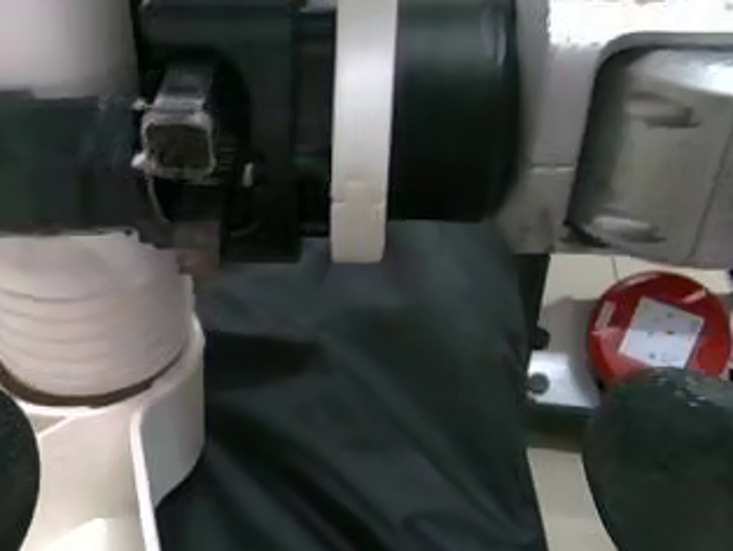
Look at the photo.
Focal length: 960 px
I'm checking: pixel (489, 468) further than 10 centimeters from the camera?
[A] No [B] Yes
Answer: B
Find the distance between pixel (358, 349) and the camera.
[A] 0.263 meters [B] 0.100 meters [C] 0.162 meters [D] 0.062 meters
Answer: A
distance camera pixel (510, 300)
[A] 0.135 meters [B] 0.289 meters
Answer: B
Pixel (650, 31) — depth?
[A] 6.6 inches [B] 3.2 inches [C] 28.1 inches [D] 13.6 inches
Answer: A
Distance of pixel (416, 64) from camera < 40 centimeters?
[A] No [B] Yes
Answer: B
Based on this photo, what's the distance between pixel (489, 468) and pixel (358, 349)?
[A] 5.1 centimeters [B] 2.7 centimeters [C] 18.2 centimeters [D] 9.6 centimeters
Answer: A
